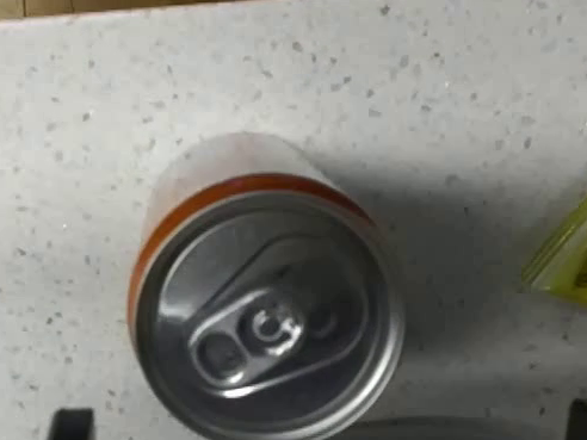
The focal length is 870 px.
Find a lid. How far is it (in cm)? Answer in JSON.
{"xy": [267, 334], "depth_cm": 17.9}
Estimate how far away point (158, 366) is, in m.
0.182
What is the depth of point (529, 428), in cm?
28.7
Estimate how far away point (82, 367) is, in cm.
28.2
